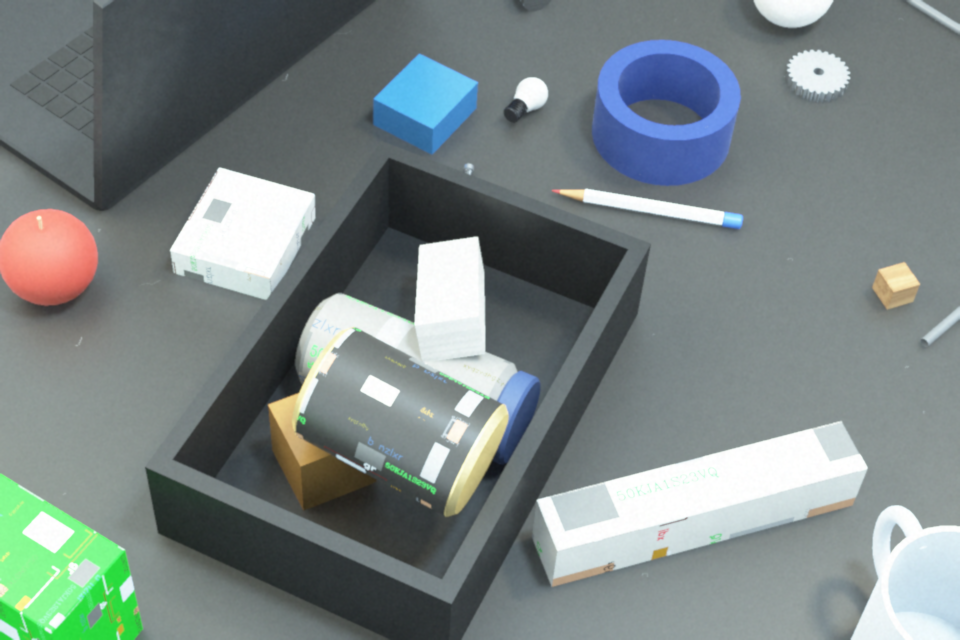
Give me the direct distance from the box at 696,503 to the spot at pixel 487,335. 20.5cm.
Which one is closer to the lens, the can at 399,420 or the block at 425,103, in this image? The can.
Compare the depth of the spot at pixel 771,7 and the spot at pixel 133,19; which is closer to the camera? The spot at pixel 133,19.
